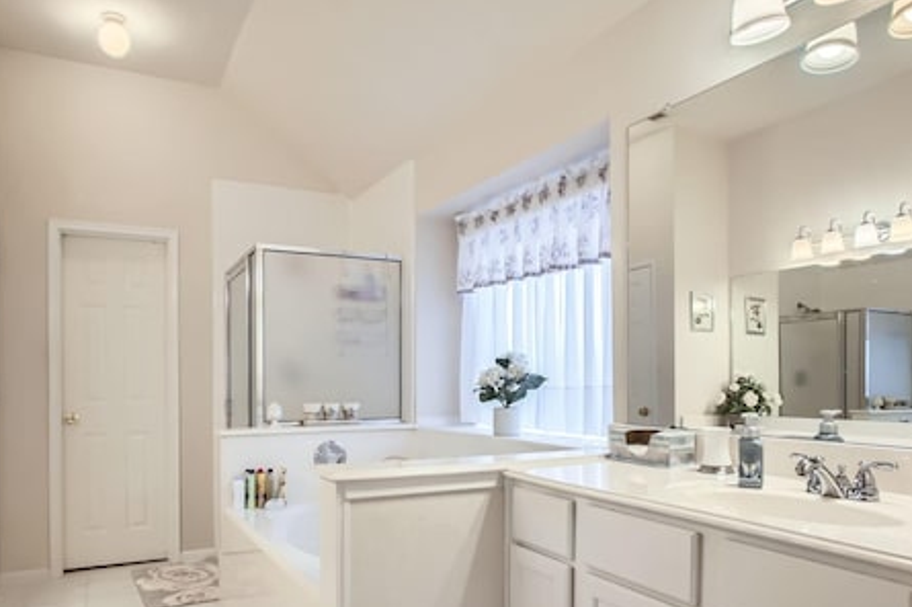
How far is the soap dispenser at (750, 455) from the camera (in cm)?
161.2
